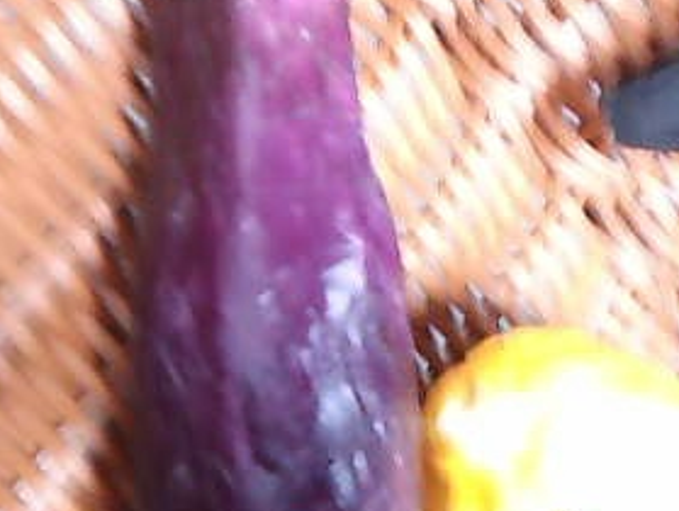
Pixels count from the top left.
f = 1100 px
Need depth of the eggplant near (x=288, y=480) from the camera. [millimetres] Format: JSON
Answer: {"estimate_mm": 113}
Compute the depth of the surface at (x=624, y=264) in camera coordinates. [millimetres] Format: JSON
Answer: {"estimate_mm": 164}
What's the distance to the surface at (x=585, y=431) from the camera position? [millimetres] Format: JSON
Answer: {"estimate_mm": 135}
